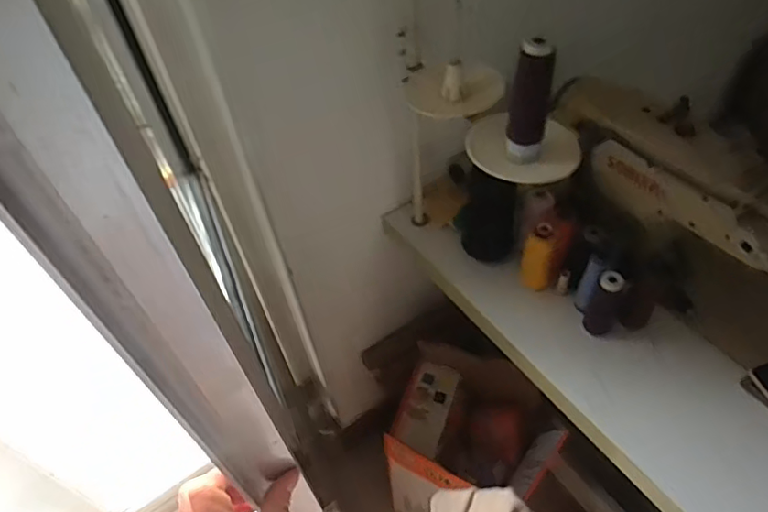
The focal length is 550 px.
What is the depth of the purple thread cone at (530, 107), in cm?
56.0
